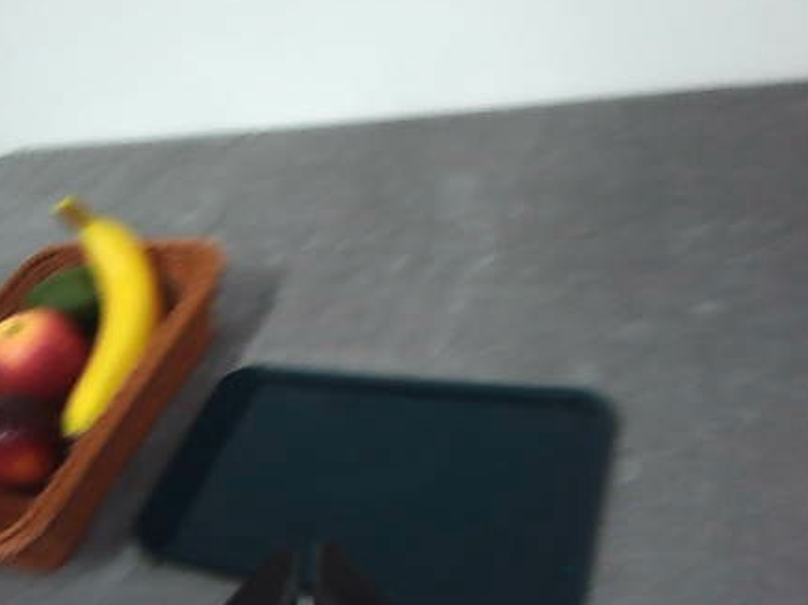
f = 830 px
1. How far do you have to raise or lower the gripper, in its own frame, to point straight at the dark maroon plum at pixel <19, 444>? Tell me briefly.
The gripper should go 16.4 centimeters down.
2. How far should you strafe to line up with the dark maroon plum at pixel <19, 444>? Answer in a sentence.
The left/right gap between the gripper fingers and the dark maroon plum at pixel <19, 444> measures 17.8 centimeters left.
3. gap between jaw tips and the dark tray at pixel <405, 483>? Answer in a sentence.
The straight-line distance between the gripper tips and the dark tray at pixel <405, 483> is 36.8 centimeters.
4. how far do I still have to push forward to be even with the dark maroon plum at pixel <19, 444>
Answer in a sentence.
Along the gripper's pointing direction, the dark maroon plum at pixel <19, 444> lies ahead of the fingertips by 37.5 centimeters.
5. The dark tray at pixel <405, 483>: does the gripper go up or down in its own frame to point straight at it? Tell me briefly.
Move the gripper down.
